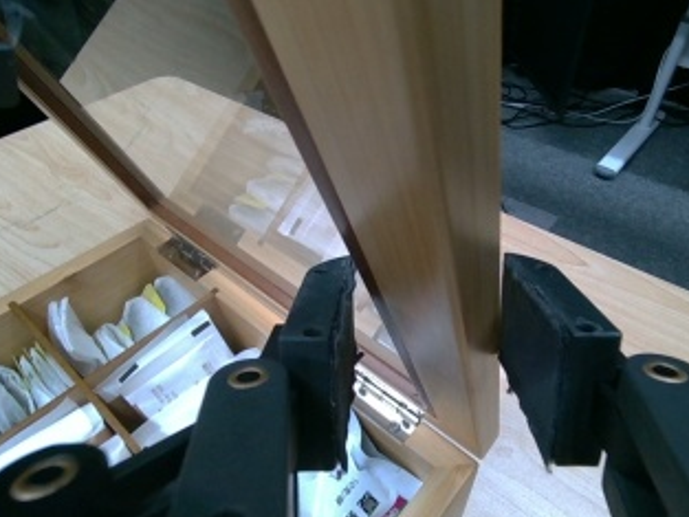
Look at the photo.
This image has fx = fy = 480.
Query: Tell me which of point [650, 403] and the brass hinges at pixel [386, 394] is more distant from the lens. Answer in a sentence.
Result: I'd go with the brass hinges at pixel [386, 394].
Query: Check: point [544, 42] nearer than 100 cm to camera?
Result: no
Query: Point [683, 183] or point [126, 328]: which one is nearer the camera? Answer in a sentence.
Result: The nearer one is point [126, 328].
Query: Say the depth of point [285, 386]. Tell me briefly.
Result: Somewhere near 6.8 cm.
Query: Checking: how far is point [626, 192] from my camera right now? Answer in a sentence.
Result: It's 142.6 cm away.
Query: Give the depth of point [571, 27] relative to the camera. Tell me briefly.
Result: 137.2 cm or so.
